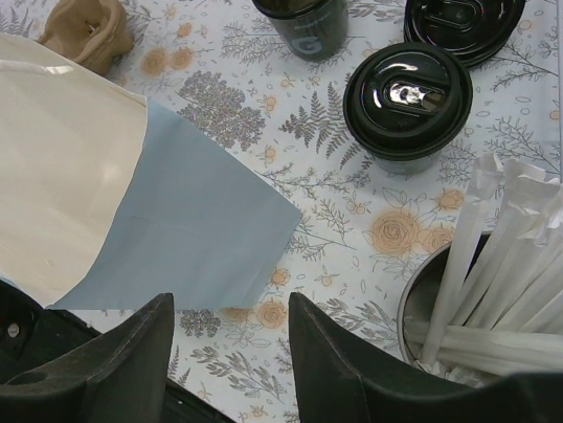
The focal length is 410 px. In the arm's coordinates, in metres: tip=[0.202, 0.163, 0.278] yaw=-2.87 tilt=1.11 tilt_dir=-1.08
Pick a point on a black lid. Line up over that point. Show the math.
Black lid: pixel (471, 25)
Where the gripper would land: (345, 318)
Error right in the image: about 0.125 m
Error up in the image: about 0.242 m
Image right, in the arm's axes = (cos(yaw), sin(yaw)) = (cos(-2.87), sin(-2.87)) = (-0.963, -0.268)
Image up, in the arm's axes = (-sin(yaw), cos(yaw)) = (0.268, -0.963)
Move = error right * image right + error up * image up = 0.125 * (-0.963, -0.268) + 0.242 * (0.268, -0.963) = (-0.056, -0.267) m
Target = tip + move = (0.202, 0.163) + (-0.056, -0.267) = (0.146, -0.104) m
Distance to move = sqrt((-0.056)^2 + (-0.267)^2) = 0.273 m
Lined up before moving (within 0.02 m)? 0.273 >= 0.02, so no
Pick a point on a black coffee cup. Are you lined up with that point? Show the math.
Black coffee cup: pixel (408, 95)
Where the gripper would land: (345, 318)
Error right in the image: about 0.070 m
Error up in the image: about 0.154 m
Image right, in the arm's axes = (cos(yaw), sin(yaw)) = (cos(-2.87), sin(-2.87)) = (-0.963, -0.268)
Image up, in the arm's axes = (-sin(yaw), cos(yaw)) = (0.268, -0.963)
Move = error right * image right + error up * image up = 0.070 * (-0.963, -0.268) + 0.154 * (0.268, -0.963) = (-0.026, -0.167) m
Target = tip + move = (0.202, 0.163) + (-0.026, -0.167) = (0.176, -0.004) m
Distance to move = sqrt((-0.026)^2 + (-0.167)^2) = 0.169 m
Lined up (within 0.02 m)? 0.169 >= 0.02, so no
